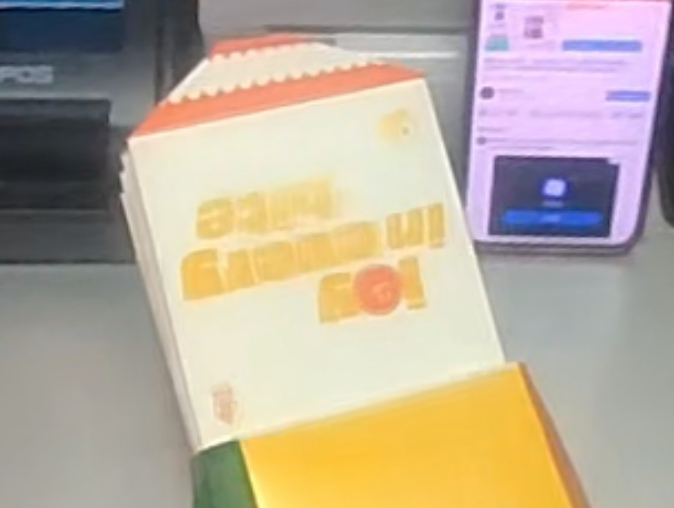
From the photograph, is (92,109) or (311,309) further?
(92,109)

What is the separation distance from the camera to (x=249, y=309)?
439 mm

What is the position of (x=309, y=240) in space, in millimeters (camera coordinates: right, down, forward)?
(-9, -5, 442)

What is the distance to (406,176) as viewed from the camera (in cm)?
45.2

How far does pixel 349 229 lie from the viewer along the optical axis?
445mm

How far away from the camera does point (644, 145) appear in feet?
1.699

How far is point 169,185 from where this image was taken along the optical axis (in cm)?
43.4

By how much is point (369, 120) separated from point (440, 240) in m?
0.048

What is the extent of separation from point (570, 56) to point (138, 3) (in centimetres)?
17.2

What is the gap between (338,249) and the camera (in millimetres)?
444

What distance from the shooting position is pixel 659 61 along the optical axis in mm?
494

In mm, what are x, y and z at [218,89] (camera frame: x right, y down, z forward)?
(-41, -57, 450)

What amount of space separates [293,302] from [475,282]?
0.063 meters

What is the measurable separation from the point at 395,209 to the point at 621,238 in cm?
13.5

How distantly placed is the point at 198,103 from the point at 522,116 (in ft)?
0.453

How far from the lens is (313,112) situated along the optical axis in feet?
1.462

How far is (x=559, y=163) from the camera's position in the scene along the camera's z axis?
0.524m

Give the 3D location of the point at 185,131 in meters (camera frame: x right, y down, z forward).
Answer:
(-0.051, -0.041, 0.435)

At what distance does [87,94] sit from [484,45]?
0.156m
